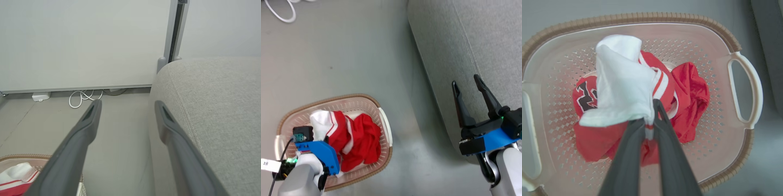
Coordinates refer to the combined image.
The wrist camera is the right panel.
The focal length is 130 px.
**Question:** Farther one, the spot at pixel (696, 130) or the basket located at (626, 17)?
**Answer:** The spot at pixel (696, 130)

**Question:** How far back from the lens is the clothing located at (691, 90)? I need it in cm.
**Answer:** About 24.5 cm

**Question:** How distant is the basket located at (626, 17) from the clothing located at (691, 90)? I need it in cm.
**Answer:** About 15.9 cm

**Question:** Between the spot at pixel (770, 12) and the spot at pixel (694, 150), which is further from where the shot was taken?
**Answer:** The spot at pixel (770, 12)

